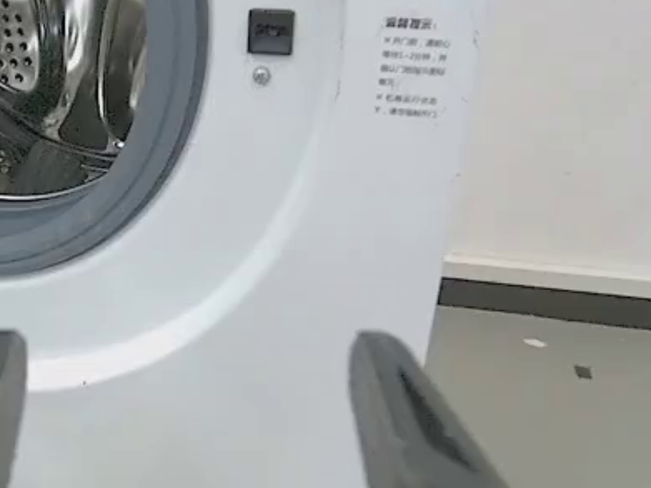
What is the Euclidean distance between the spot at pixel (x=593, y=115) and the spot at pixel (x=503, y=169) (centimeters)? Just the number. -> 10.3
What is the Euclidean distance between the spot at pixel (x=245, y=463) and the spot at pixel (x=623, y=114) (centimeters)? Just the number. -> 59.9
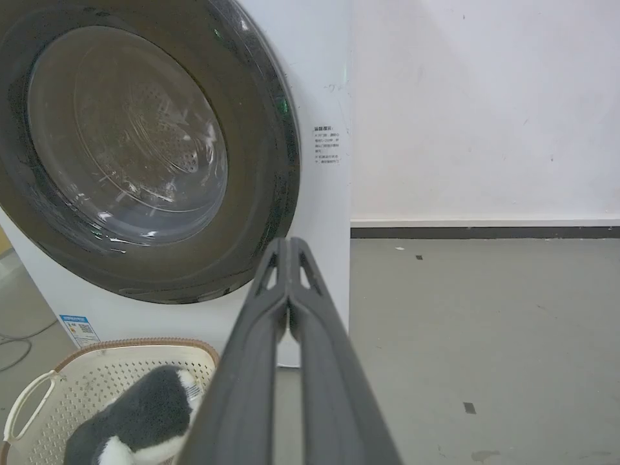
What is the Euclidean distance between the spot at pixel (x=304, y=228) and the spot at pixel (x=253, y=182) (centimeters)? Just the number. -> 10.5
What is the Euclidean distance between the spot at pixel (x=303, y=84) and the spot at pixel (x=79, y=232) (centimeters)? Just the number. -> 42.3
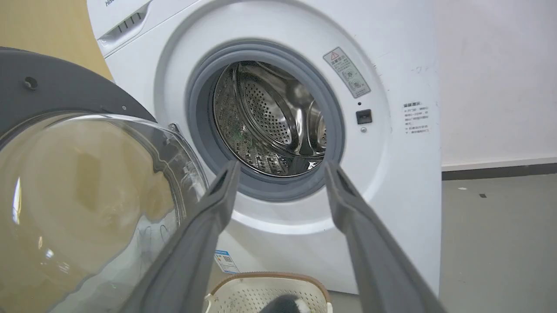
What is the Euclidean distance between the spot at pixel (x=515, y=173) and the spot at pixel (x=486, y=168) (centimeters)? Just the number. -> 9.6
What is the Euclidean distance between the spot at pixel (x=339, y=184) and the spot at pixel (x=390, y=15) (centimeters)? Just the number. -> 26.4
